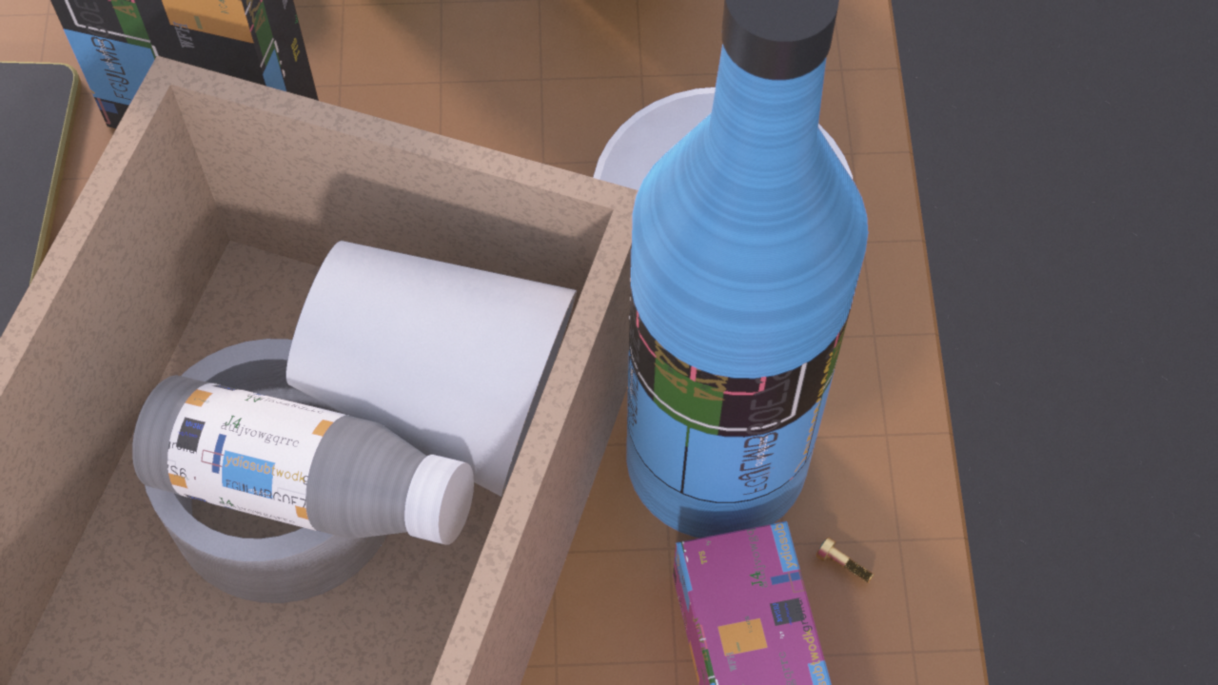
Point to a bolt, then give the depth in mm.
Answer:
[842,559], 693 mm

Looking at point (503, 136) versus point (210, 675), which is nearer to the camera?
point (210, 675)

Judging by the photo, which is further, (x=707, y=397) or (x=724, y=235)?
(x=707, y=397)

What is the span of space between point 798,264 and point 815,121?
2.04 inches

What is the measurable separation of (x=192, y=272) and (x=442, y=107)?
0.144 meters

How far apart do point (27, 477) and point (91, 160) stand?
0.661 ft

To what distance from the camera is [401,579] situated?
693 mm

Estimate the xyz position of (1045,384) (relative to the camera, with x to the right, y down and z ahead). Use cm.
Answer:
(44.0, 4.3, 174.4)

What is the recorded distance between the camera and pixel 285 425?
620 mm

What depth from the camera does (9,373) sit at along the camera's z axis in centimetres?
60.5

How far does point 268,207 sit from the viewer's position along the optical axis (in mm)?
726

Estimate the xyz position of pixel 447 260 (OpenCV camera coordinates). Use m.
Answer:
(-0.067, -0.034, 0.715)

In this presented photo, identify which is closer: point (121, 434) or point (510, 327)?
point (510, 327)

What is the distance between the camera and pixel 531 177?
0.643 metres

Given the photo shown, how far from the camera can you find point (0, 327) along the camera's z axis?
29.12 inches

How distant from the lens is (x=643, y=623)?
0.688m

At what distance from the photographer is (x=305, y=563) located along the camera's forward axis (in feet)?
2.160

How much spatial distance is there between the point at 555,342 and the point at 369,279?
0.090m
